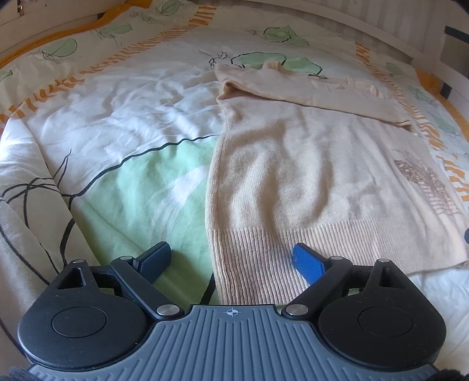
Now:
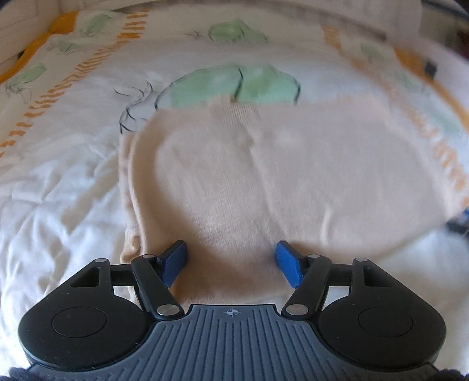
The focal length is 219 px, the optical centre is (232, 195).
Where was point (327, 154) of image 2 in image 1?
[329, 92]
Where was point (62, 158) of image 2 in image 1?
[172, 69]
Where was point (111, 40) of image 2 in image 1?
[183, 22]
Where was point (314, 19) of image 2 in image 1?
[350, 36]
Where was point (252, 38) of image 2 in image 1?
[297, 42]
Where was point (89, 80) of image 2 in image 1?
[175, 42]
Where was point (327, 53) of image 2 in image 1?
[353, 62]
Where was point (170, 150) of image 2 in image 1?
[246, 73]
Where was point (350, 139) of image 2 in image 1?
[346, 92]
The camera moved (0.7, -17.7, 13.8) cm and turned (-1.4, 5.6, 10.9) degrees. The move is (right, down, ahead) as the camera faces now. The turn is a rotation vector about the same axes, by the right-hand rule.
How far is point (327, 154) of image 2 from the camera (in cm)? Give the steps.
Same point in image 1: (329, 92)
Lens distortion: too large to triangulate
Estimated depth: about 19.7 cm
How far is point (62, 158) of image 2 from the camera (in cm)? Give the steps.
Same point in image 1: (172, 69)
Lens distortion: too large to triangulate
Estimated depth: about 19.7 cm
